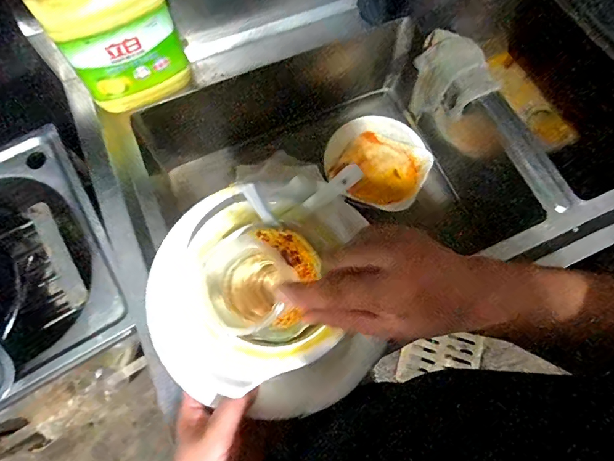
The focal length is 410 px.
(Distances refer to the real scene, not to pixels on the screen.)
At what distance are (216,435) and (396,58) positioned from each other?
0.746 m

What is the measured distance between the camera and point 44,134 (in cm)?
67.6

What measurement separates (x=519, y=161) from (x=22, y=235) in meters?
0.811

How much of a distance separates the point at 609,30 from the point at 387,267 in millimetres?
674

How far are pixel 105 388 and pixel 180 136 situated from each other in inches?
22.56

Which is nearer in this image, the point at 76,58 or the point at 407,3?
the point at 76,58

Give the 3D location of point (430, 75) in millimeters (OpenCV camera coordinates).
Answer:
(209, -262, 689)

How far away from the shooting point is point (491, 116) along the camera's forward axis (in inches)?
25.81

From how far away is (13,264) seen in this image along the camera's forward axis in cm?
66.2

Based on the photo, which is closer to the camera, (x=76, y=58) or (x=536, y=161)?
(x=76, y=58)

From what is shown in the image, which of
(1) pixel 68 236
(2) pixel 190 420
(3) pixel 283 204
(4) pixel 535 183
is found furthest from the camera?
(1) pixel 68 236

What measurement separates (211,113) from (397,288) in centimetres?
67.1

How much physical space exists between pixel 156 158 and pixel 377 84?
18.74 inches

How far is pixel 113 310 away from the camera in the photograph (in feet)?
1.984

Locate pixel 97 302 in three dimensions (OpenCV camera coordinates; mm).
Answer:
(-316, 108, 613)

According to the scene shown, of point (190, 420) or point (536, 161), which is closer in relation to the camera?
point (190, 420)

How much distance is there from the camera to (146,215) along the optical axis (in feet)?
1.948

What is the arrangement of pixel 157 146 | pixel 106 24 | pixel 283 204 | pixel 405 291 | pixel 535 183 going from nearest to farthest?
pixel 405 291
pixel 283 204
pixel 106 24
pixel 535 183
pixel 157 146

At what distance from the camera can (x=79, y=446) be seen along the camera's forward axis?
1231 millimetres

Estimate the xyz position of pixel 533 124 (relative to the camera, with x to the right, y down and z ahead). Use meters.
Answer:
(0.533, -0.250, 0.959)

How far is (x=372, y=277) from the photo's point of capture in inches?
10.01

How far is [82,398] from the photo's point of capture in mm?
911

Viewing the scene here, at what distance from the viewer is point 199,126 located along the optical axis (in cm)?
80.9
